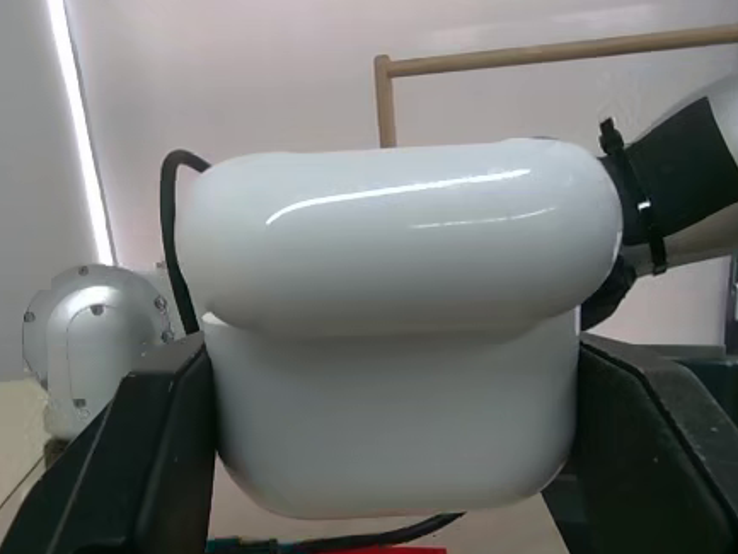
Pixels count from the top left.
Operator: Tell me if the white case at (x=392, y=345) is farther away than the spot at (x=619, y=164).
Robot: No.
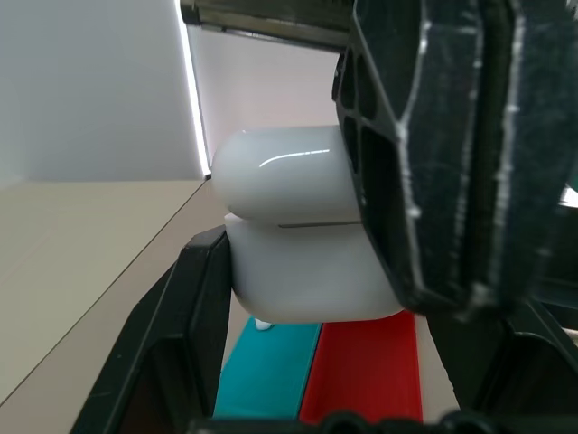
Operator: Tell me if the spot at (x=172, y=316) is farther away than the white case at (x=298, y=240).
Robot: No.
